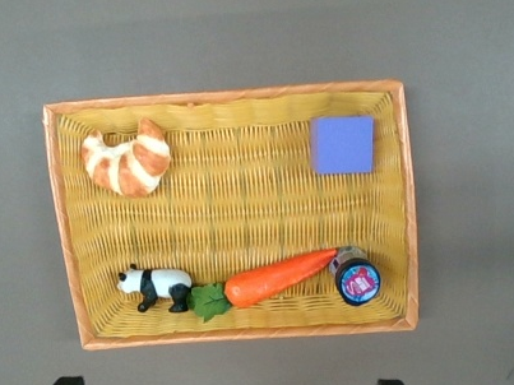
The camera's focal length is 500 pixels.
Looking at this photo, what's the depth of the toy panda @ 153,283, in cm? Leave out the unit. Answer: 59.2
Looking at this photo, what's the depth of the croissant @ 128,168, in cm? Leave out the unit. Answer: 55.4
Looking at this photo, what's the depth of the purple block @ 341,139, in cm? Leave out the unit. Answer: 53.3
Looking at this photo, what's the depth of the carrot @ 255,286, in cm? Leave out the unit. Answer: 58.9
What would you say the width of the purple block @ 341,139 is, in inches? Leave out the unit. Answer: 2.6
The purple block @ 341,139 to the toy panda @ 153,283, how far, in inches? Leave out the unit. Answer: 10.9
